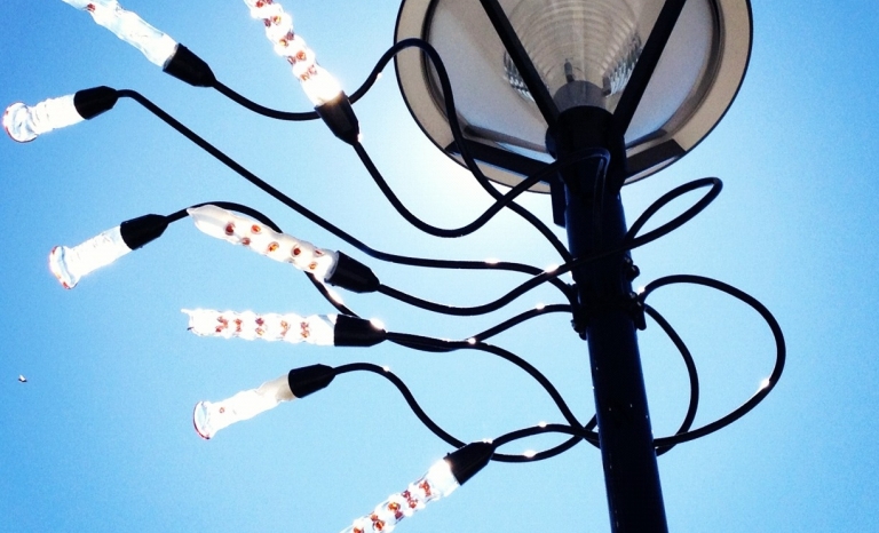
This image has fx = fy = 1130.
> distance camera the illuminated bulb tip at pixel (239,406)
Tell me briefly.
Roughly 1.52 m.
> How far from the camera would you say the black rubber socket at pixel (353,276) is? Tell me briefly.
Maybe 1.51 m.
> So is the frosted glass tip at pixel (264,240) further from the camera than 3 m, would you say?
no
> At what distance from the camera does the black electrical cable at pixel (321,220) appear? Tell me briefly.
Looks like 1.54 m.
> Is the gap between the camera and the point at (420,23) smaller than 1.2 m?
no
> Please determine how far apart the black electrical cable at pixel (321,220) and the illuminated bulb tip at pixel (239,406) are. Tell me briefly.
My estimate is 0.27 m.
